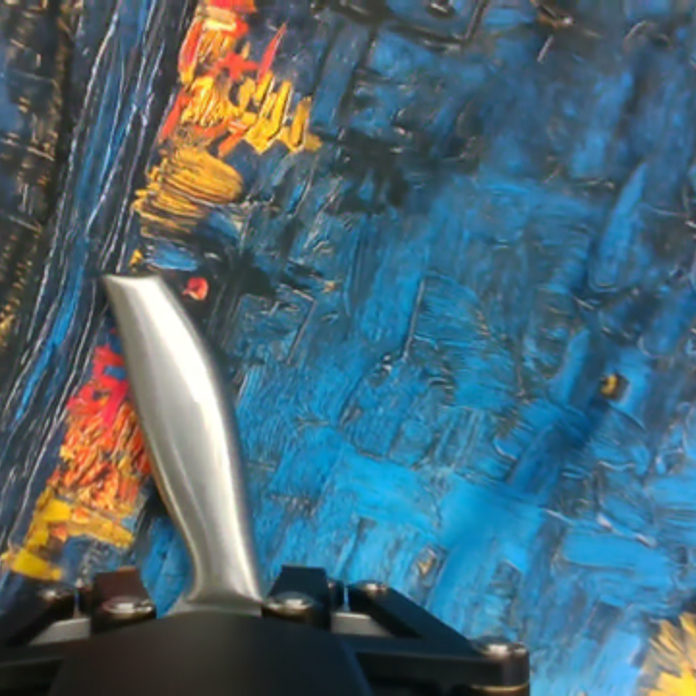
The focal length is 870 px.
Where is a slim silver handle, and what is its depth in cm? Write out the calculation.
Position in the image: (184, 408)
Opposite edges: (149, 451), (234, 433)
Size in pixels = √((234 − 149)² + (451 − 433)²) = 87 px
Actual size ≈ 2.9 cm
Depth = focal length × actual size ÷ size in pixels = 870 × 2.9 ÷ 87 = 29.0 cm
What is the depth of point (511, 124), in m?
0.312
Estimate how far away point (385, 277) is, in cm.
31.0
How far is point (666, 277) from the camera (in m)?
0.311
